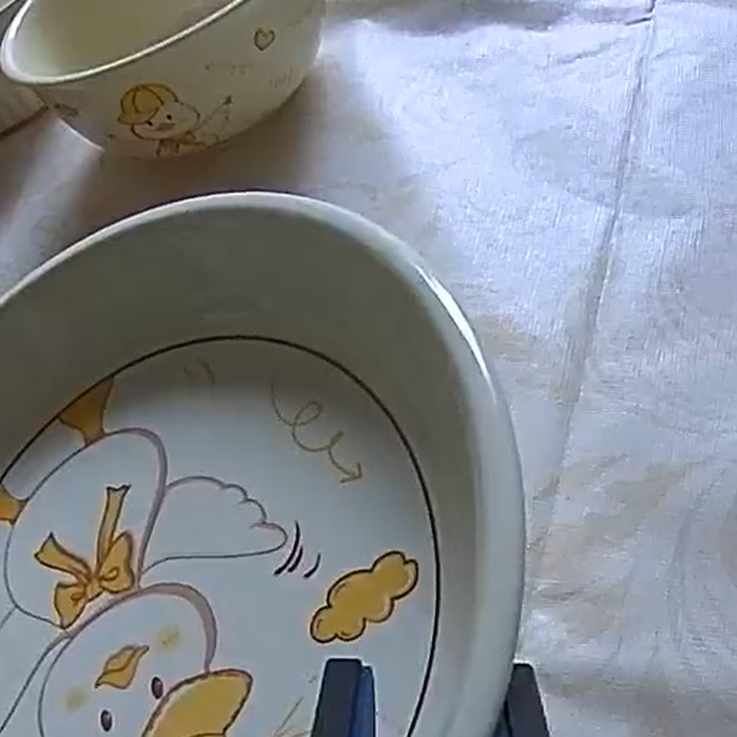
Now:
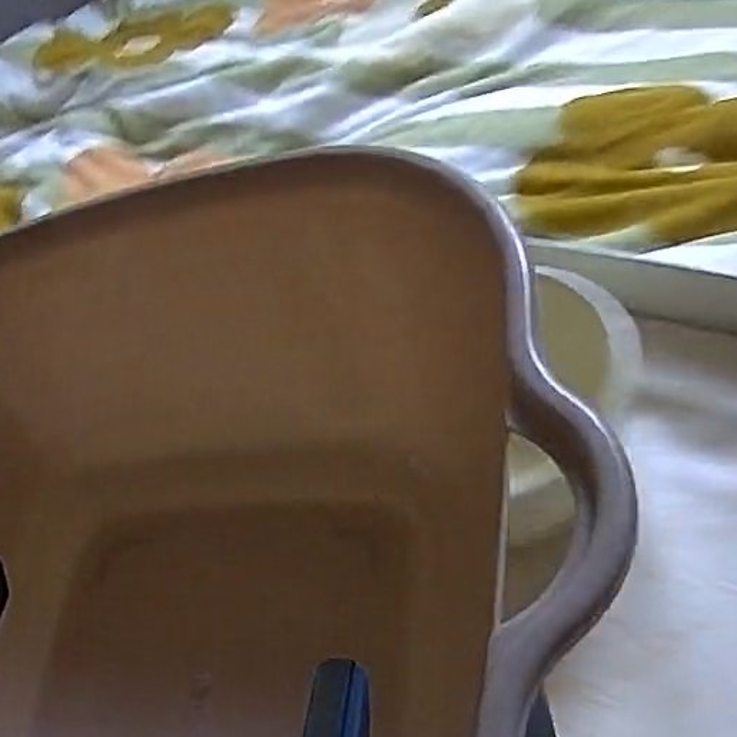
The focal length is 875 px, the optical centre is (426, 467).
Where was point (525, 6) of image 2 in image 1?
out of view
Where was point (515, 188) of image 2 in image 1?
out of view
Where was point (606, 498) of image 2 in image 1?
moved
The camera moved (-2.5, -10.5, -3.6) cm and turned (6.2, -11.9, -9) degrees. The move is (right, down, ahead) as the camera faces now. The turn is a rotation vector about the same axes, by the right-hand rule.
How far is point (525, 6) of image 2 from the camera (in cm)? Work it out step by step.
In image 1: out of view, so can't triangulate
Estimated depth ≈ 88.0 cm
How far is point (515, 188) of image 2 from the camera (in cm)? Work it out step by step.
In image 1: out of view, so can't triangulate
Estimated depth ≈ 70.9 cm
